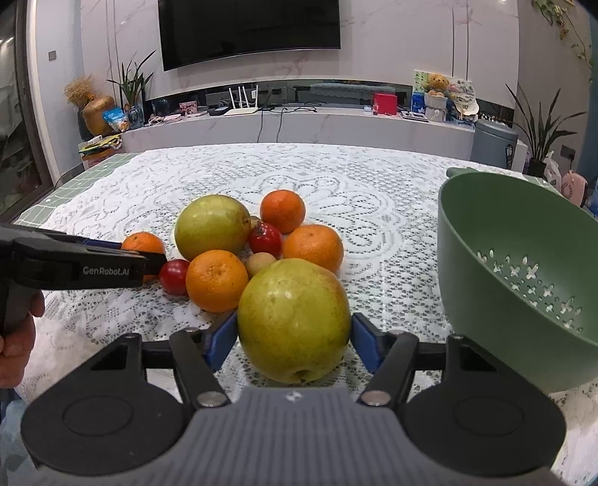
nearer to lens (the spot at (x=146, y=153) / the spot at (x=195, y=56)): spot at (x=146, y=153)
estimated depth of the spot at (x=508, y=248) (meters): 0.2
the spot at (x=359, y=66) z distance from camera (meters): 1.4
